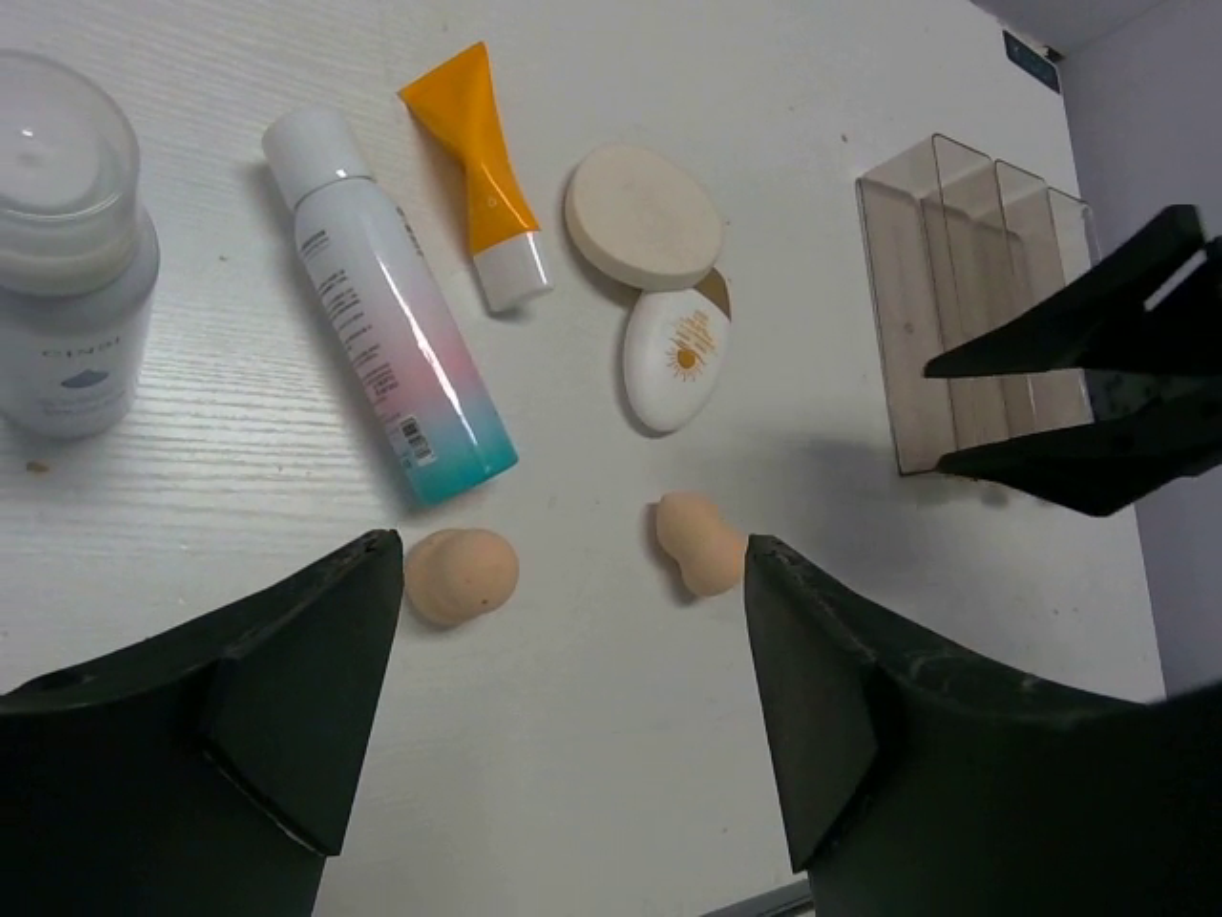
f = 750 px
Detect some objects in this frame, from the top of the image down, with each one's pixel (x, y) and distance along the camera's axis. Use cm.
- orange tube: [453, 102]; 33.3 cm
- round beige makeup sponge: [632, 213]; 38.7 cm
- clear plastic organizer: [959, 241]; 61.0 cm
- spray can: [375, 285]; 28.3 cm
- white oval case: [676, 344]; 38.6 cm
- round beige makeup sponge: [453, 577]; 28.0 cm

